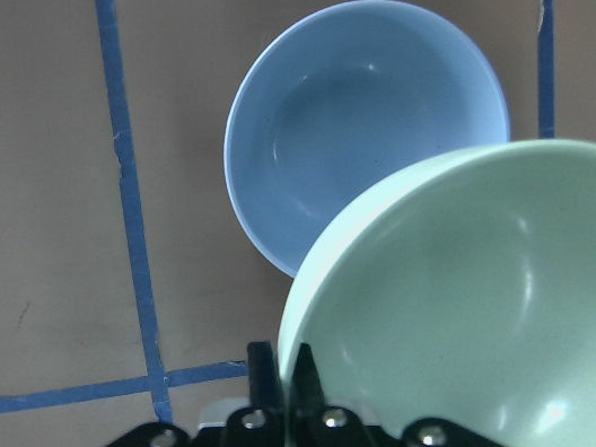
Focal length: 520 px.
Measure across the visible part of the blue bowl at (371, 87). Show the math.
Actual size ~ 12.8 cm
Edge pixels: (228, 192), (469, 39)
Size in pixels = sqrt((469 - 228)**2 + (192 - 39)**2) = 285 px
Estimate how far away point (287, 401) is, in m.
0.131
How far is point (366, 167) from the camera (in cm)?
28.9
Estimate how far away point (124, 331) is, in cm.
30.2
